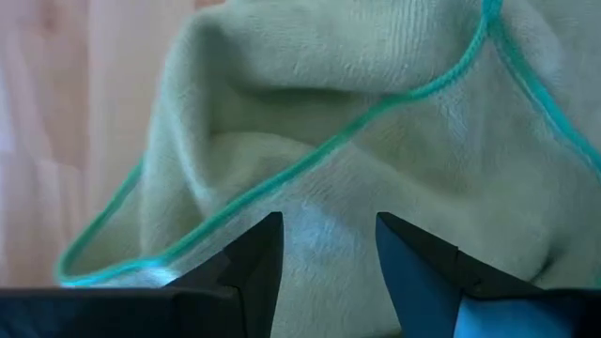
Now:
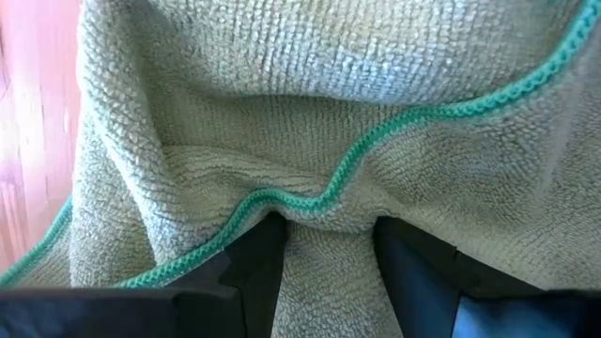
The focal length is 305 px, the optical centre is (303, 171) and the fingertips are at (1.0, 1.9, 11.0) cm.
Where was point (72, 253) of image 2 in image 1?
[144, 207]
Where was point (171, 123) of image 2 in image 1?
[223, 114]
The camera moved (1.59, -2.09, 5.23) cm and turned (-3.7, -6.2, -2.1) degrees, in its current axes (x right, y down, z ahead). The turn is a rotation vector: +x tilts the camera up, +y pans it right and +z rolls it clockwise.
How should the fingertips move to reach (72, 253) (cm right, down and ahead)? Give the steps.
In image 1: (144, 207)
Lens distortion: small
Without the rotation = (144, 207) rotated by (3.7, 6.2, 2.1) degrees = (184, 181)
Disparity in x = 184 - 72 = 112 px
Pixels from centre = 184 - 303 = -119 px
Depth = (focal length * move right - pixels from centre * move ahead) / disparity = (305 * 1.59 - (-119) * 5.23) / 112 = (484.95 - (-622.37)) / 112 = 1107.32 / 112 = 9.9 cm
Right of the camera = (x - centre x) * depth / focal length = (72 - 303) * 9.9 / 305 = -7.5 cm
Down from the camera = (y - centre y) * depth / focal length = (253 - 171) * 9.9 / 305 = 2.7 cm
Offset = (right, down, depth) - fingertips = (-7.5, 2.7, 9.9) - (1.0, 1.9, 11.0) = (-8.5, 0.8, -1.1) cm
Between the fingers? no
